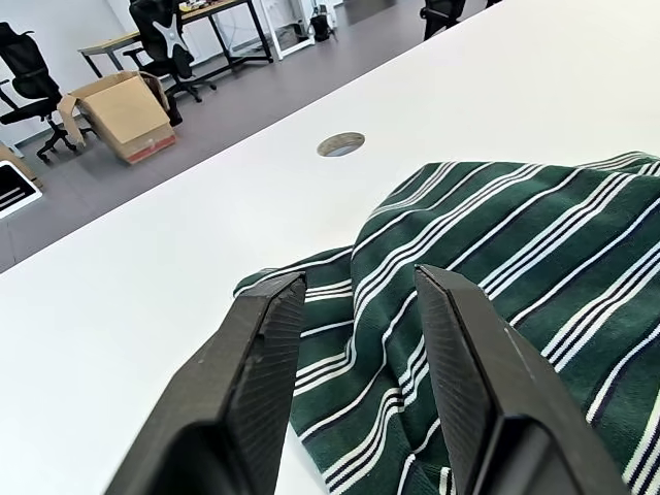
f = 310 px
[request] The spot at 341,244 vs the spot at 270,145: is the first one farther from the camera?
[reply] Nope
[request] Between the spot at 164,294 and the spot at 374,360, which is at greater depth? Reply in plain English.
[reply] The spot at 164,294, I'd say.
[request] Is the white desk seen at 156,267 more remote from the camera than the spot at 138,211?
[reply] Nope
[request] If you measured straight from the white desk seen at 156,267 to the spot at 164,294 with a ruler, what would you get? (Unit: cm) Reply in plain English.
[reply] Roughly 4.2 cm in a straight line.
